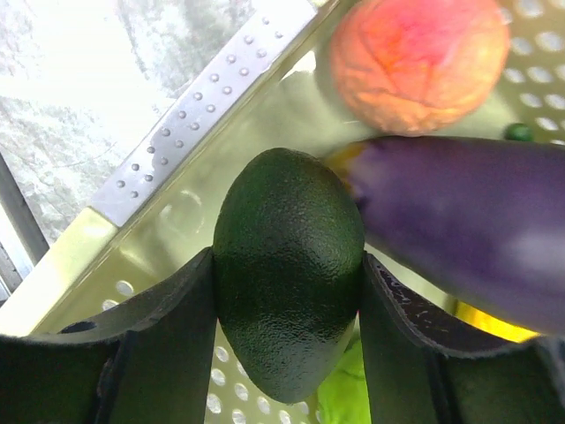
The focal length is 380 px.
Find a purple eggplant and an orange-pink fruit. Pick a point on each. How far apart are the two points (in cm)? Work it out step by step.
Purple eggplant: at (517, 230), depth ≈ 13.0 cm
Orange-pink fruit: at (416, 57), depth ≈ 11.8 cm
Offset in the image plane ≈ 6.6 cm
Depth offset = 13.0 − 11.8 = 1.2 cm
Total distance = √(offset in the image plane² + depth offset²) = √(6.6² + 1.2²) = 6.7 cm
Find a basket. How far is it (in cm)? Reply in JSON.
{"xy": [201, 97], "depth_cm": 9.8}
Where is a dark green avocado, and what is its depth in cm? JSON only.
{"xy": [287, 212], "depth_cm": 12.0}
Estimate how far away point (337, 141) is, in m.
0.188
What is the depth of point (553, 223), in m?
0.125
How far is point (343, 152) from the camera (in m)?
0.182
